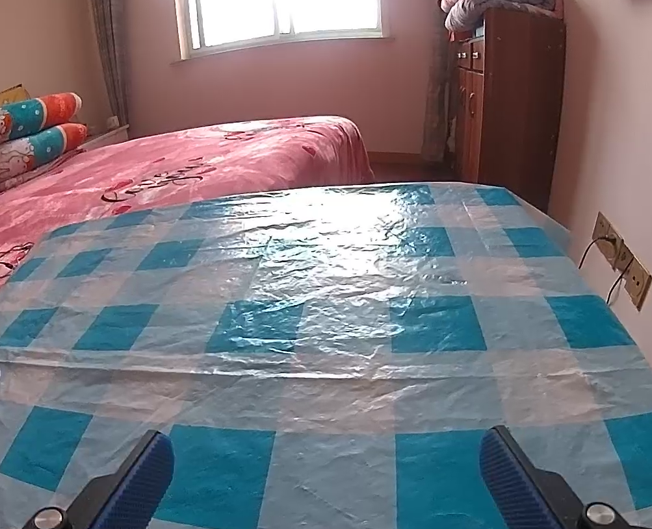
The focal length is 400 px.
From the camera's viewpoint, is the point at 579,46 closer in than the point at 441,352?
A. Yes
B. No

B.

How much distance separates the camera from the point at 491,361?
A. 20.7cm
B. 11.7cm
C. 36.7cm
D. 65.1cm

A.

Estimate the distance between the camera and the point at 527,317.
A. 8.3cm
B. 4.9cm
C. 23.7cm
D. 14.0cm

C.

Which has more distance from the camera: the point at 398,348 or the point at 182,47?
A. the point at 182,47
B. the point at 398,348

A.

Along the viewing direction, how far away is the point at 633,80?
A. 69.5cm
B. 36.4cm

A.

Measure how far the point at 398,348 and the point at 491,361 are from each other.
A. 10.7cm
B. 5.4cm
C. 21.2cm
D. 41.9cm

B.

